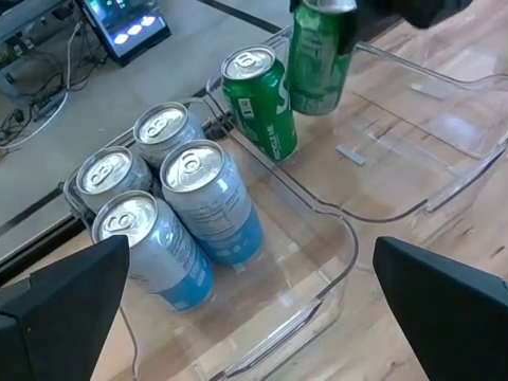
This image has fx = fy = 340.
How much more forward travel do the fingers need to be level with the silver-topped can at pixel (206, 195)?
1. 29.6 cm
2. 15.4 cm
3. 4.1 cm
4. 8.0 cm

2.

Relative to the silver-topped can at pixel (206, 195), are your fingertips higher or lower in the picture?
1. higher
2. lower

2.

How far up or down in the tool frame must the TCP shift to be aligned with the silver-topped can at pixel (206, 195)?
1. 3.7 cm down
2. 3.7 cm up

1.

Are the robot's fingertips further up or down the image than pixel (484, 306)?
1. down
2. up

2.

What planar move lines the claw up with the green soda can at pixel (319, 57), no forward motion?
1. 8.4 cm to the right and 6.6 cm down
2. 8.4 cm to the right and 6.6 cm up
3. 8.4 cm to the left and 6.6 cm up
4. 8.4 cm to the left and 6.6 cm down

2.

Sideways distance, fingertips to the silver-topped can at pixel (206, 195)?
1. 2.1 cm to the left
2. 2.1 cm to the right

1.

